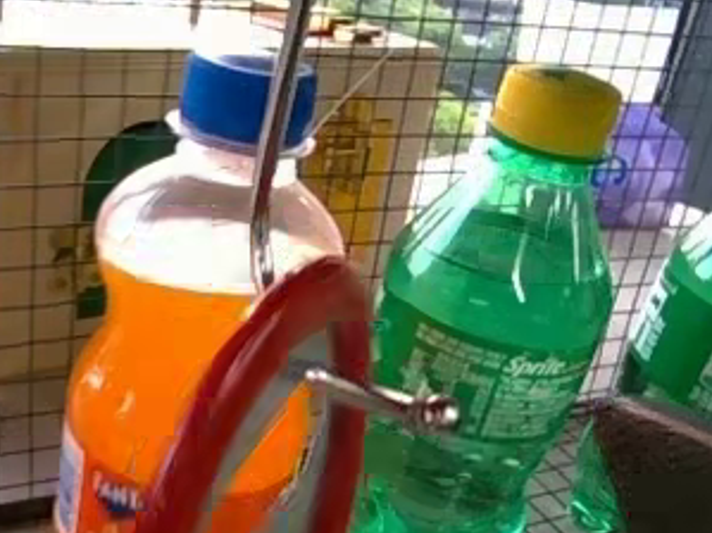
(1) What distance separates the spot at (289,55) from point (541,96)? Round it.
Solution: Roughly 4 in.
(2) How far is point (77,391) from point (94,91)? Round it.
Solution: Roughly 6 in.
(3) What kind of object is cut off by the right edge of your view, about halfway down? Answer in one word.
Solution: bottle
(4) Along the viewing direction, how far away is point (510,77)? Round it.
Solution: Roughly 10 in.
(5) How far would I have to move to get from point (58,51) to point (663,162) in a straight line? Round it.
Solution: Roughly 19 in.
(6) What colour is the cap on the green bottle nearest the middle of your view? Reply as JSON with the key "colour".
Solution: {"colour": "yellow"}
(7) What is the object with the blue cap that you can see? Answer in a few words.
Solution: a bottle of orange soda
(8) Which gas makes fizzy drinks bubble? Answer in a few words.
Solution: carbon dioxide
